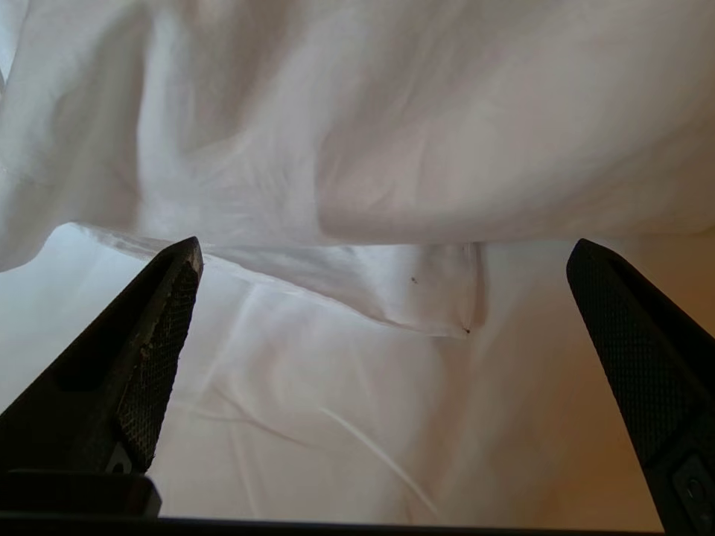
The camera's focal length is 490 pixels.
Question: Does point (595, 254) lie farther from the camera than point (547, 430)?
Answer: No.

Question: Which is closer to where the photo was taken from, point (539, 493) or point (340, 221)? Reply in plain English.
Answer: In the comparison between point (539, 493) and point (340, 221), the closer to the camera is point (539, 493).

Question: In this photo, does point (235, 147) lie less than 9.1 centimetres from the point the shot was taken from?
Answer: No.

